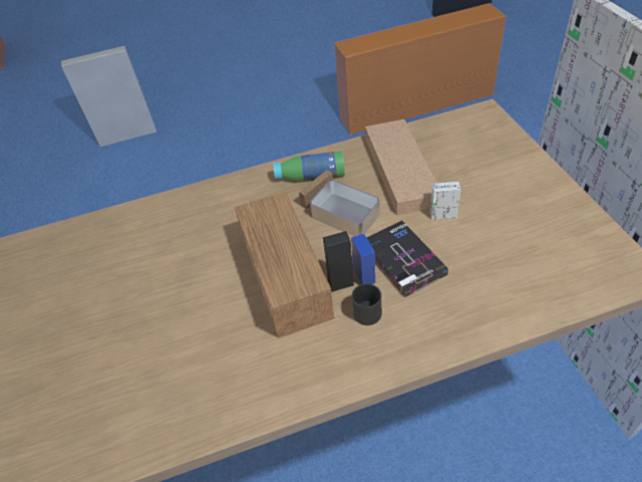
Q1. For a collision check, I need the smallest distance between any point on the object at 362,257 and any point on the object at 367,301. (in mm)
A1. 27

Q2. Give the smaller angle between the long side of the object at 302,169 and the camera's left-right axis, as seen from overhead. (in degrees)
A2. 4

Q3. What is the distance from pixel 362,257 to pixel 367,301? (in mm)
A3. 75

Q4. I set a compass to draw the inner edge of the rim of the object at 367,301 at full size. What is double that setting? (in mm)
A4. 40

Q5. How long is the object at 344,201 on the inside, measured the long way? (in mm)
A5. 100

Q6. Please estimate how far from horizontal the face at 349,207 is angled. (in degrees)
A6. 0

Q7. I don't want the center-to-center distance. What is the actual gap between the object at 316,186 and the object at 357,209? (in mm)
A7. 10

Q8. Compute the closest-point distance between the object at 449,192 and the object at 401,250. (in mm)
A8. 51

